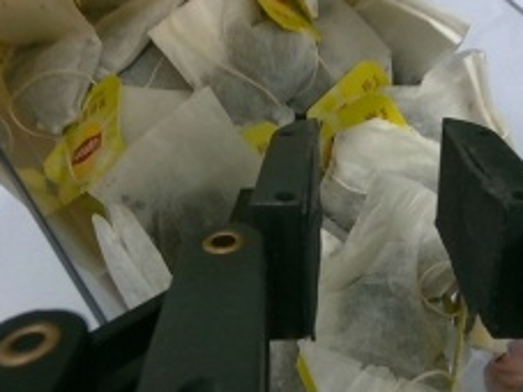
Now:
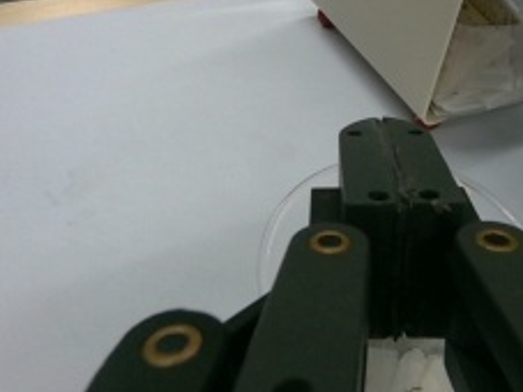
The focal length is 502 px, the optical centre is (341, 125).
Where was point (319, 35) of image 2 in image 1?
hidden
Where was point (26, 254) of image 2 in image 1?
out of view
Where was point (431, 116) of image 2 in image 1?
hidden
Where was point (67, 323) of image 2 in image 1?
out of view
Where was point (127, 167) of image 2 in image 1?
out of view
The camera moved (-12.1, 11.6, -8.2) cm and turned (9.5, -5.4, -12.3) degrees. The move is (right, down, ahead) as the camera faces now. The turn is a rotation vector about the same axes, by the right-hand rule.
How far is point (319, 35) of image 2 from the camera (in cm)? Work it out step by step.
Match in image 1: hidden, so can't triangulate
Depth by eye ≈ 36.8 cm
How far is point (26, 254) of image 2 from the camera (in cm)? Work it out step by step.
Match in image 1: out of view, so can't triangulate
Depth by eye ≈ 21.2 cm
